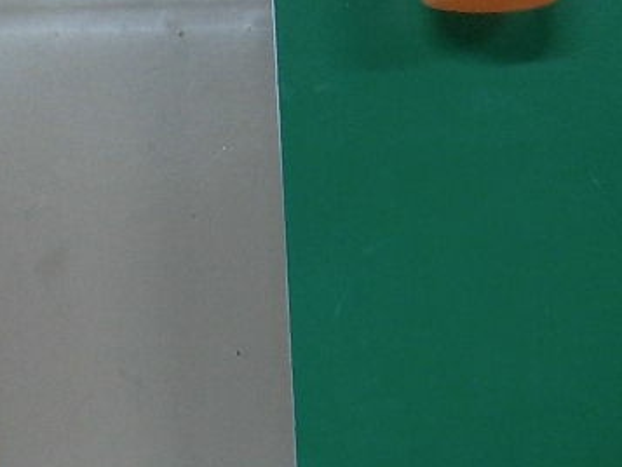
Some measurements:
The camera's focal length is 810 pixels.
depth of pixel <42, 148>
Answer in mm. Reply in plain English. The distance from the camera to pixel <42, 148> is 373 mm.
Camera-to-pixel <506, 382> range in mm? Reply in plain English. Pixel <506, 382> appears at a camera distance of 305 mm.
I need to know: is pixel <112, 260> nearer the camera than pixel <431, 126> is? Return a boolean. False
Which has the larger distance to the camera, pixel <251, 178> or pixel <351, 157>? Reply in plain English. Of the two, pixel <251, 178> and pixel <351, 157>, the farther is pixel <251, 178>.
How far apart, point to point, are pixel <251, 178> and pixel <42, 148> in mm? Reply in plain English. The distance of pixel <251, 178> from pixel <42, 148> is about 96 mm.
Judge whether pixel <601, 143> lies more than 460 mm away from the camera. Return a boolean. False
